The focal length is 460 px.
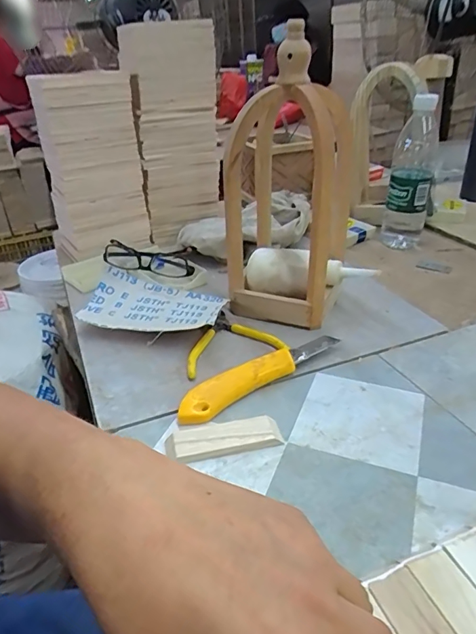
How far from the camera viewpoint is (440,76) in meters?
1.012

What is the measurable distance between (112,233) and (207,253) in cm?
18.1

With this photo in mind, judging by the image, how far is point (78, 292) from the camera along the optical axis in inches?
25.28

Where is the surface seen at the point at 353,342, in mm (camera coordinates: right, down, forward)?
(129, 28, 519)

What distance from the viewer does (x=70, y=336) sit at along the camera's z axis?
65.8cm

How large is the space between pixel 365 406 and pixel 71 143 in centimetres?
56.4

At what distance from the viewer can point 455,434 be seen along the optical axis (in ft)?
1.302

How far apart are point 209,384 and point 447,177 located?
836 millimetres

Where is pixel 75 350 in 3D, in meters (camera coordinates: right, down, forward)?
(-0.224, 0.046, 0.638)

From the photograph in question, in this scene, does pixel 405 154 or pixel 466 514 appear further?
pixel 405 154

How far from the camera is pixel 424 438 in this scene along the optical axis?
1.294 ft

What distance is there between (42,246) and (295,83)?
1920 millimetres

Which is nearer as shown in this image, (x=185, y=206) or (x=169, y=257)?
(x=169, y=257)

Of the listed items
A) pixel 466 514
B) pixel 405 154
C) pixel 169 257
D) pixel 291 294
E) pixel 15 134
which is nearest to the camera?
pixel 466 514

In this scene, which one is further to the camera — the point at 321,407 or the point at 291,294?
the point at 291,294

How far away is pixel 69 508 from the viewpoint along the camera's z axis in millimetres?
180

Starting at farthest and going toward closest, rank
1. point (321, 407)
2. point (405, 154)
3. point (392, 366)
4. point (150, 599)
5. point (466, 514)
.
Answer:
point (405, 154), point (392, 366), point (321, 407), point (466, 514), point (150, 599)

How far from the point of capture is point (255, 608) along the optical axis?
17.2 cm

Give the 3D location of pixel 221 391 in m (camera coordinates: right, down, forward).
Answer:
(-0.015, 0.069, 0.427)

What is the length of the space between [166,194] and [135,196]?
0.054 metres

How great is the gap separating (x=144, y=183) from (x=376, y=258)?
0.390 metres

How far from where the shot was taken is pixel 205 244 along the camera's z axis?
67.8 centimetres

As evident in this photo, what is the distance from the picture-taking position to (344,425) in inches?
16.14
